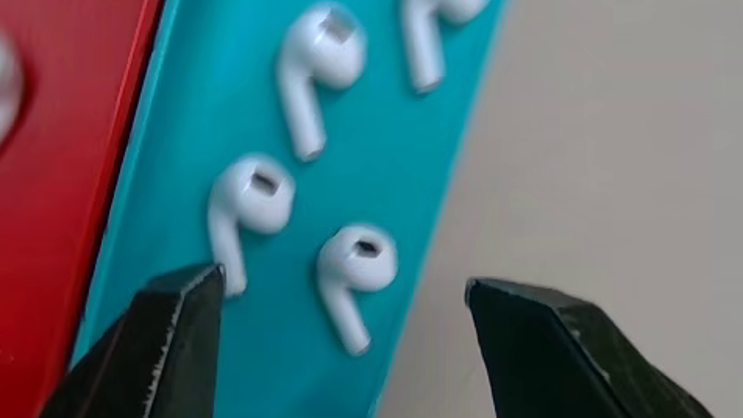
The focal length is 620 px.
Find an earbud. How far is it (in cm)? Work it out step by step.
Pixel: (322, 49)
Edge pixels: (287, 125), (345, 9)
Apparent size = √((345 − 287)² + (125 − 9)²) = 130 px
Physical size ≈ 2.9 cm
Distance = focal length × physical size ÷ apparent size = 620 × 2.9 ÷ 130 = 13.8 cm
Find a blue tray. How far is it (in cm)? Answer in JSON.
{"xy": [217, 36], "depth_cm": 13.3}
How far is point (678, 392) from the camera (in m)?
0.07
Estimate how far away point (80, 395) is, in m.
0.07
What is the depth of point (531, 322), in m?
0.08
